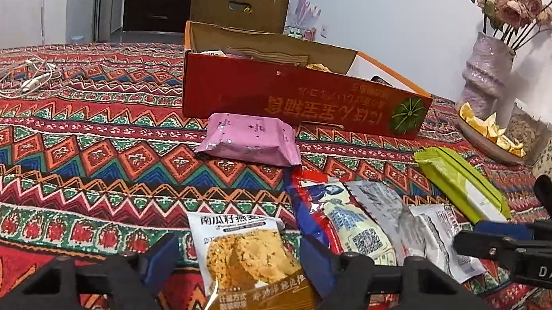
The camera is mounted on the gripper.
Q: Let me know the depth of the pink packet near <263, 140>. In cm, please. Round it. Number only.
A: 24
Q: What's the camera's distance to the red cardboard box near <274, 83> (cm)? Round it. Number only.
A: 29
